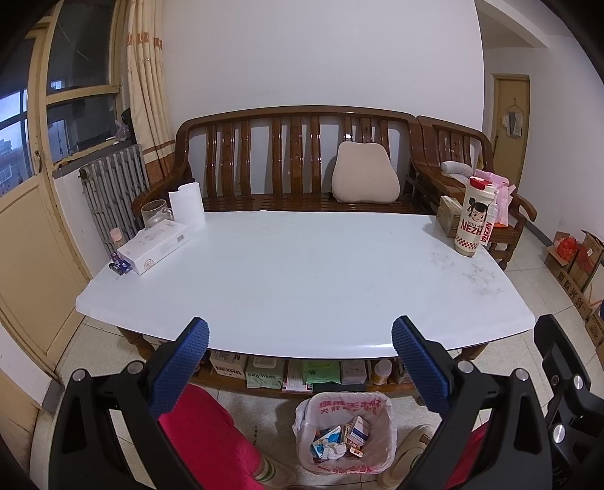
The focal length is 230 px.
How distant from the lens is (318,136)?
1347 millimetres

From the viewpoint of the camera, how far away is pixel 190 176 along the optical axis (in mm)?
1439

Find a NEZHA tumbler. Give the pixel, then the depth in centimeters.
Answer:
(474, 222), 42.6 centimeters

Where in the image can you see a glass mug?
(155, 213)

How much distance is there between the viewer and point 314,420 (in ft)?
1.621

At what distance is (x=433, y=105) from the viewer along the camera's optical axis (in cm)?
119.5

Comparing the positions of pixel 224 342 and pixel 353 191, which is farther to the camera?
pixel 353 191

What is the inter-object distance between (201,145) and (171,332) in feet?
4.888

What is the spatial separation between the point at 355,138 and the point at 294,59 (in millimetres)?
681

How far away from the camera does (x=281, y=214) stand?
685 mm

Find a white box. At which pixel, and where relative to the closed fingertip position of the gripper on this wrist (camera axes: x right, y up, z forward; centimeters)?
(155, 247), offset (-34.7, 4.9, 35.0)

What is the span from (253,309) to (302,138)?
1.284m

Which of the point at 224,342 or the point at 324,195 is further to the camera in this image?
the point at 324,195

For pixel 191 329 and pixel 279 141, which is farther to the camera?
pixel 279 141

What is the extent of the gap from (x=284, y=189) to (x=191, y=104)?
0.959m

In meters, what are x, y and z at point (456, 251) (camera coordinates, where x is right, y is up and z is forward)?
(0.401, 0.004, 0.497)

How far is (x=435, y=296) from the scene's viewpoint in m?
0.384

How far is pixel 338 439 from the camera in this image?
20.19 inches

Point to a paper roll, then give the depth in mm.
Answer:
[187, 205], 577 mm

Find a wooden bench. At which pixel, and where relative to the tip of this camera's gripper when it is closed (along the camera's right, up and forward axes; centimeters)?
[298,158], offset (-0.6, 62.8, 124.0)

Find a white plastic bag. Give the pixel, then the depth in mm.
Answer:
(345,434), 508 mm

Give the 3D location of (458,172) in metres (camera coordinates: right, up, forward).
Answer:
(1.073, 0.544, 1.225)

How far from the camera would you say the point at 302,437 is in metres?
0.411
